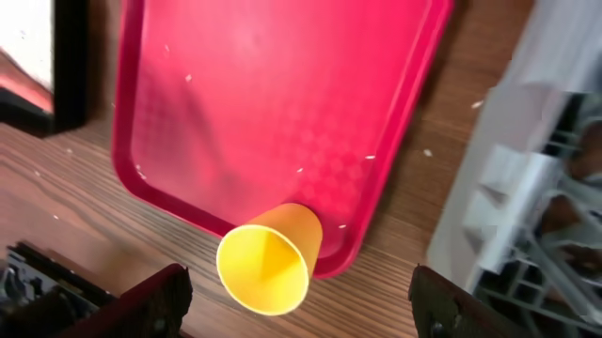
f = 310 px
estimated depth of the point at [324, 320] ... 0.322 metres
estimated depth of the point at [549, 114] ... 0.139 metres
estimated depth of the point at [304, 242] ... 0.237 metres
estimated depth of the point at [29, 53] ... 0.384 metres
